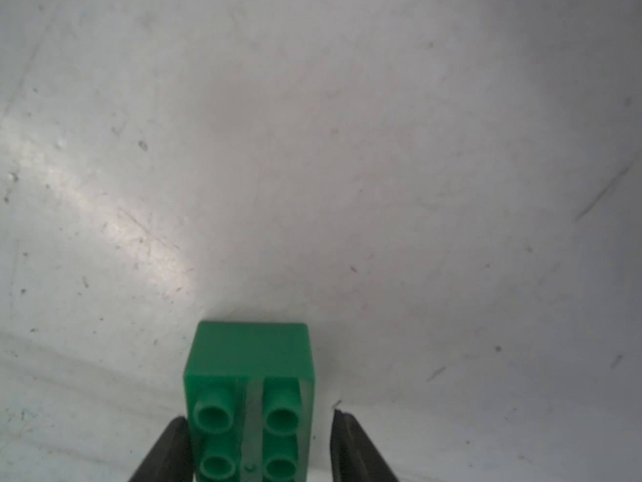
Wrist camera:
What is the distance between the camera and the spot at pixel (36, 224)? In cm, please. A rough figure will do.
7 cm.
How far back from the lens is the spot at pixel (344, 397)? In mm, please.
106 mm.
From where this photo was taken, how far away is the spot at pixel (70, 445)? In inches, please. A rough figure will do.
4 in.
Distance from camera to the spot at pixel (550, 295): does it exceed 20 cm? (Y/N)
N.
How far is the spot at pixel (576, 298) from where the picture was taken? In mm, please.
100 mm.
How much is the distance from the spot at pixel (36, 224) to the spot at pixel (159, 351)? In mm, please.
46 mm.
